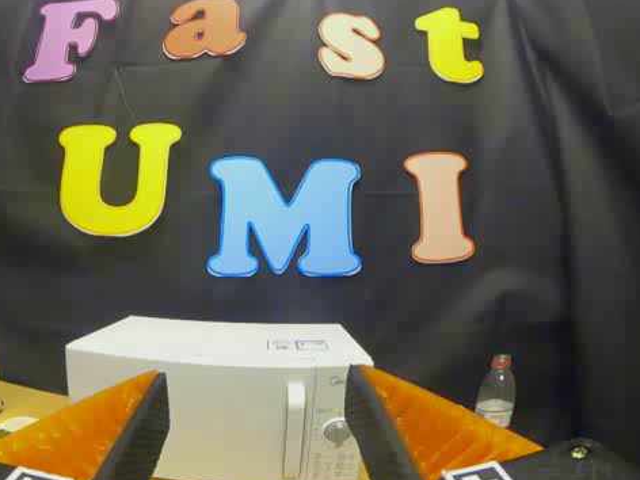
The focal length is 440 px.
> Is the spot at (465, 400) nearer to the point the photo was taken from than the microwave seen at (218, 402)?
no
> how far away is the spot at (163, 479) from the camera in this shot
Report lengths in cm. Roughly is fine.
51 cm
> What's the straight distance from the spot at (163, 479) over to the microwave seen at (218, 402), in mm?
192 mm
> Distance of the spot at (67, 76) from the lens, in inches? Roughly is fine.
37 in
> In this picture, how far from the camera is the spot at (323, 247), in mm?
940 mm
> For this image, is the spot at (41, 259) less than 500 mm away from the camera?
no
